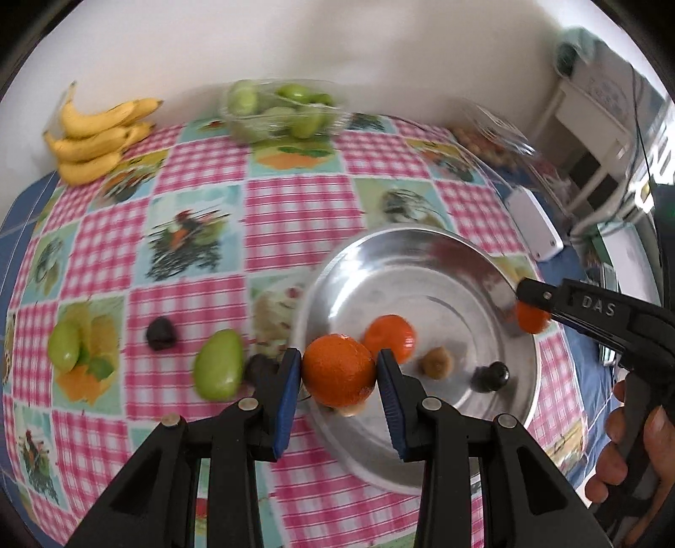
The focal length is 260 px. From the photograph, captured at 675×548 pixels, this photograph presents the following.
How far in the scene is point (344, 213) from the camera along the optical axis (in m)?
0.265

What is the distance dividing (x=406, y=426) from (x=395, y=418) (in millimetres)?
11

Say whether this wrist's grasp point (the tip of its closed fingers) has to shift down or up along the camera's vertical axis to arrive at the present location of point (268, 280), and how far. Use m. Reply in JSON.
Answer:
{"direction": "up", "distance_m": 0.043}

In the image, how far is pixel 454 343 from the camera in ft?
0.718

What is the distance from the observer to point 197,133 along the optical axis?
1.014 feet

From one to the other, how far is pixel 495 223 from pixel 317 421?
0.336 m

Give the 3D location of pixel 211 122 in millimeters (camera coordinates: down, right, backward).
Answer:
(-278, -206, -326)

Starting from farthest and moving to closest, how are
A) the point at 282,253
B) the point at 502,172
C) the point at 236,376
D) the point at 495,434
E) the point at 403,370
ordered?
the point at 502,172
the point at 282,253
the point at 403,370
the point at 236,376
the point at 495,434

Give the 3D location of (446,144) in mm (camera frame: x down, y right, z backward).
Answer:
(-267, 203, -392)

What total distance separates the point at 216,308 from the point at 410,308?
0.554 ft

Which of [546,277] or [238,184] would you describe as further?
[546,277]

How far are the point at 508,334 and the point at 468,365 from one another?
5.9 cm

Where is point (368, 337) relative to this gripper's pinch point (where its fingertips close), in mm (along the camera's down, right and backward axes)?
(0, 24, -55)

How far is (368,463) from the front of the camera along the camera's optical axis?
0.144 meters

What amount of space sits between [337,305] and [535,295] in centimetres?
15.7

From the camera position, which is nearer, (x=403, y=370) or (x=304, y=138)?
(x=403, y=370)

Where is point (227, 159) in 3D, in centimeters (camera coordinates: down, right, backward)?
(-16.7, -14.0, -28.1)

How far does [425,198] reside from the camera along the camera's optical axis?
29.8 centimetres

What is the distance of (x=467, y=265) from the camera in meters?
0.240

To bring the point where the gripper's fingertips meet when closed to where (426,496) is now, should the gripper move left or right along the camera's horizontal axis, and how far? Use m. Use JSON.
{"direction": "right", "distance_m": 0.023}

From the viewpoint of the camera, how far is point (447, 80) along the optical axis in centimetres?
34.0

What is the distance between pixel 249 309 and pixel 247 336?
0.023 meters

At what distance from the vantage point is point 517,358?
0.206 meters

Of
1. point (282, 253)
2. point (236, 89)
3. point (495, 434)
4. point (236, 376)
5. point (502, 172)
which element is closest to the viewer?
point (495, 434)

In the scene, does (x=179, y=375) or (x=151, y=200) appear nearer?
(x=179, y=375)

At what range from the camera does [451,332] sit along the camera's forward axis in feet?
0.734

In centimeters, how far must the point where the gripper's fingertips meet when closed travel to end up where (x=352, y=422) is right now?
7.7
